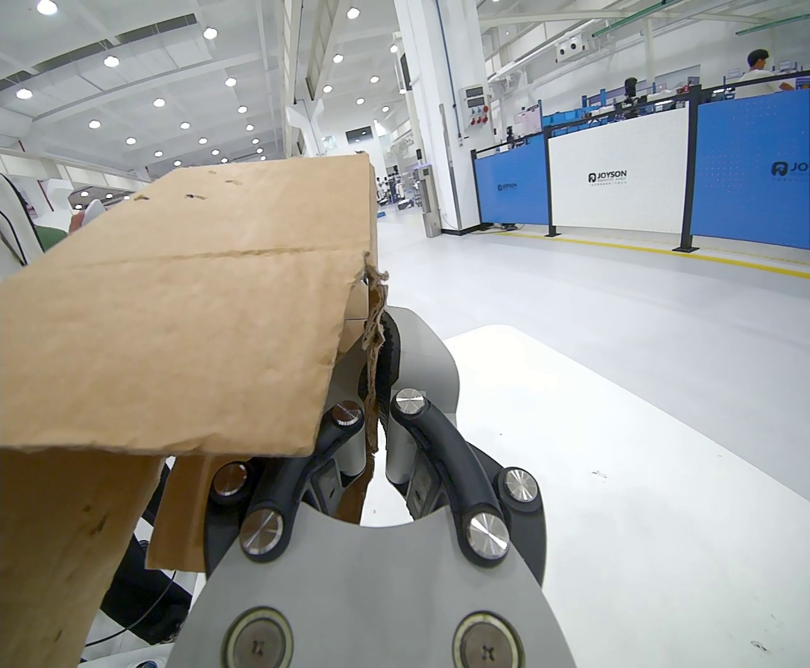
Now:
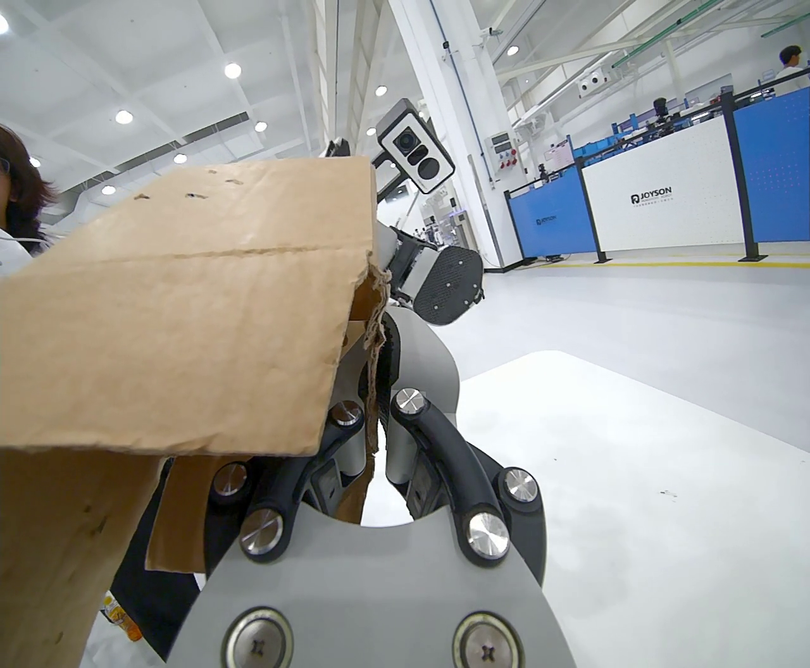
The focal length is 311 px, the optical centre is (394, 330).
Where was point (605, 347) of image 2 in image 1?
[546, 318]
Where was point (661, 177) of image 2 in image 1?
[619, 159]
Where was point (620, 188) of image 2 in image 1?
[580, 165]
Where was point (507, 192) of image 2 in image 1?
[474, 151]
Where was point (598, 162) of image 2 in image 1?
[564, 135]
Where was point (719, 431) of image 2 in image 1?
[648, 419]
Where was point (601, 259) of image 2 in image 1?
[551, 233]
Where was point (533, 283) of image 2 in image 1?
[487, 250]
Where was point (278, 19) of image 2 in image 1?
out of view
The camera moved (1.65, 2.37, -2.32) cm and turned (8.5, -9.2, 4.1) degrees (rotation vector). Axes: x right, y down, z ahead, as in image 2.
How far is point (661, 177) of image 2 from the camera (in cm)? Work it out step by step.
In image 1: (619, 159)
Lens distortion: too large to triangulate
Depth by eye ≈ 232.3 cm
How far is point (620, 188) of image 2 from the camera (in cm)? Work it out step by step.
In image 1: (580, 165)
Lens distortion: too large to triangulate
Depth by eye ≈ 266.8 cm
